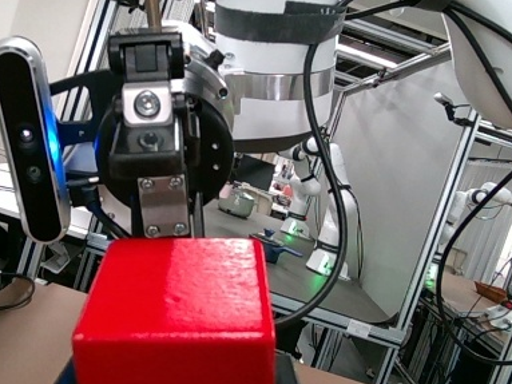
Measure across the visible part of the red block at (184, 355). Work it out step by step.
Physical size ~ 4.8 cm
Endpoints: (74, 357), (273, 355)
Apparent size = sqrt((273 - 74)**2 + (357 - 355)**2) = 199 px
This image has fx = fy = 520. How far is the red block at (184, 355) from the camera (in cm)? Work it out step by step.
Depth = focal length * physical size / apparent size = 520 * 4.8 / 199 = 12.5 cm
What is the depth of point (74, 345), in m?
0.122
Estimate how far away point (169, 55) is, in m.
0.187
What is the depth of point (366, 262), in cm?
247.6
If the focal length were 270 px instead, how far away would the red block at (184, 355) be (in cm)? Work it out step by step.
Depth = focal length * physical size / apparent size = 270 * 4.8 / 199 = 6.5 cm
